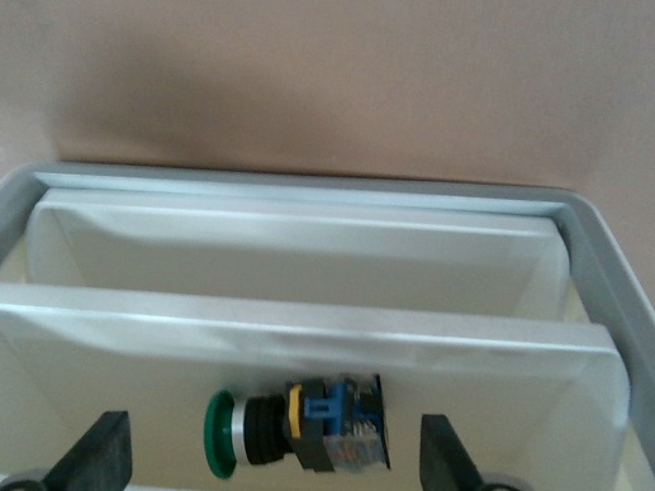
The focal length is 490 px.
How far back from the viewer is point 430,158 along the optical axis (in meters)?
0.235

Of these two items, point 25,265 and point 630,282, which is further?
point 25,265

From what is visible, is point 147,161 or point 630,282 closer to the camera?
point 630,282

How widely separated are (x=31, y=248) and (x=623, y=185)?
0.283 metres

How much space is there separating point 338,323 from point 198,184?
0.104 metres

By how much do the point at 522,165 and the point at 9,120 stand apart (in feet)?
0.818

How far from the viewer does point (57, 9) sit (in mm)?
197

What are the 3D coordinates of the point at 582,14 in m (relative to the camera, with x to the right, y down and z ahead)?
(0.094, -0.086, 0.187)

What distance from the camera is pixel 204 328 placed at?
7.26 inches

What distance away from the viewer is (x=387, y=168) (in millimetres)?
240

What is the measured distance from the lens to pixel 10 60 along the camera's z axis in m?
0.213

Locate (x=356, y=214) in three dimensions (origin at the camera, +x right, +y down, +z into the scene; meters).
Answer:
(0.013, -0.015, 0.234)

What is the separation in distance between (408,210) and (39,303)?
0.164m

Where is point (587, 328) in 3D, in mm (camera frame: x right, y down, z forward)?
(95, 30, 182)

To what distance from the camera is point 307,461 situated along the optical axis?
0.676 feet

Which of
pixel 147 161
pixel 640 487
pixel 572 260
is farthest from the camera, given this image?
pixel 147 161

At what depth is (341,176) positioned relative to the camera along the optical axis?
0.246 meters

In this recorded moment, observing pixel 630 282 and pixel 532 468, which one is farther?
pixel 532 468

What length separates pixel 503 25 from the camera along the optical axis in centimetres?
19.1

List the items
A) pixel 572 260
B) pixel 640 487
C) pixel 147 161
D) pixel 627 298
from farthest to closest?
1. pixel 147 161
2. pixel 572 260
3. pixel 627 298
4. pixel 640 487

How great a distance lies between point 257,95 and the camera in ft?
0.714

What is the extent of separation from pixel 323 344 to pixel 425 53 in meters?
0.123

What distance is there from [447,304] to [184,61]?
176 mm
